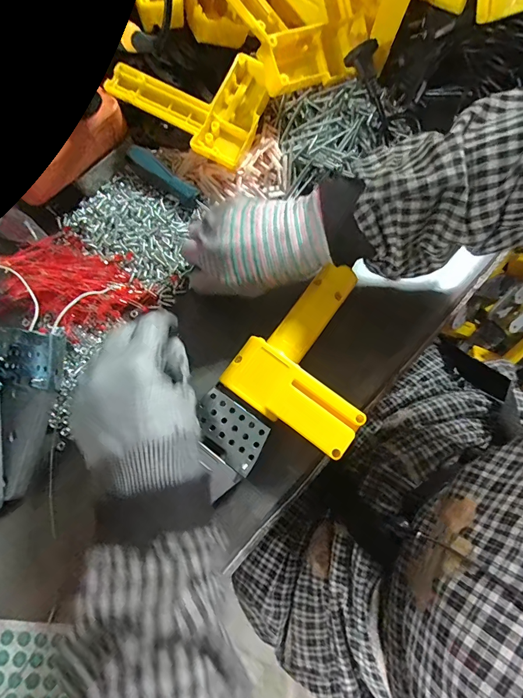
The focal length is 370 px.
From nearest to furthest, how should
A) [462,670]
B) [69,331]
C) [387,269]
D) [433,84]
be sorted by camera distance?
1. [462,670]
2. [387,269]
3. [69,331]
4. [433,84]

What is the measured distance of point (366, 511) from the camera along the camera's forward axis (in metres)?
0.37

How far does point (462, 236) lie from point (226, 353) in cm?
36.5

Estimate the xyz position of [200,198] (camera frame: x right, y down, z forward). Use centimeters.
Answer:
(-6.3, -15.4, 38.0)

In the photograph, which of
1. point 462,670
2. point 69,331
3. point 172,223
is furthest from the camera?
point 172,223

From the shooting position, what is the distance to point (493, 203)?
23.7 cm

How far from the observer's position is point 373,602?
13.47 inches

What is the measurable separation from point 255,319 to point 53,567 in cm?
36.8

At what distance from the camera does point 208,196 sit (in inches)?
15.16

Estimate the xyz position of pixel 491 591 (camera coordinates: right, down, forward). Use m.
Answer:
(0.115, 0.121, 0.185)

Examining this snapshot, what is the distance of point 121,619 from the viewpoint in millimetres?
181

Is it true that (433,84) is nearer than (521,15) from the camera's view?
No

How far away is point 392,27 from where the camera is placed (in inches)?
14.69

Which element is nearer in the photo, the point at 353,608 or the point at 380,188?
the point at 380,188

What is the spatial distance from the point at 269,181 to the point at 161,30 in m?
0.19

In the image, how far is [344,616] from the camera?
1.214 feet

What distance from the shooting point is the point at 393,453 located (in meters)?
0.39

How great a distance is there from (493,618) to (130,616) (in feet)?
0.57

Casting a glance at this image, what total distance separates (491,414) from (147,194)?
448 millimetres

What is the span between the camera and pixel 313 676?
407 mm

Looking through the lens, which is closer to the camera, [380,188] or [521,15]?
[380,188]

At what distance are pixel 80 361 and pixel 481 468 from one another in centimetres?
32.9

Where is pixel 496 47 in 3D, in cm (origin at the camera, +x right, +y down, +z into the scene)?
(25.2, -32.3, 39.6)
